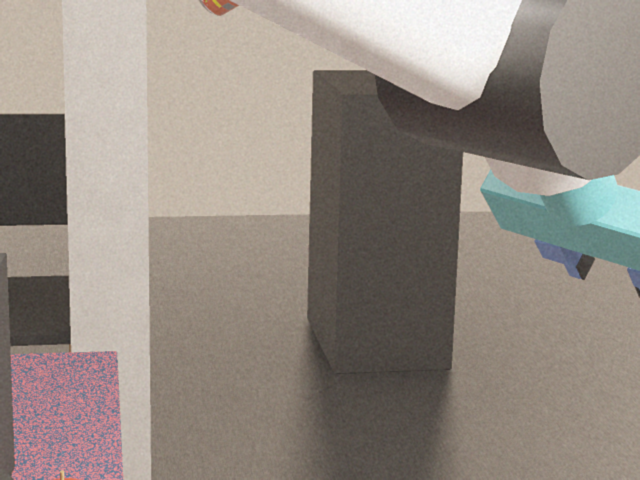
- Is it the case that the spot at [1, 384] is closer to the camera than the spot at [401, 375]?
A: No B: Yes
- B
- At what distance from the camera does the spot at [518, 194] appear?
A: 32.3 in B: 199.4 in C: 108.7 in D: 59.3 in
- A
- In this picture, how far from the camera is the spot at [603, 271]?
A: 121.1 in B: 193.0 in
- B
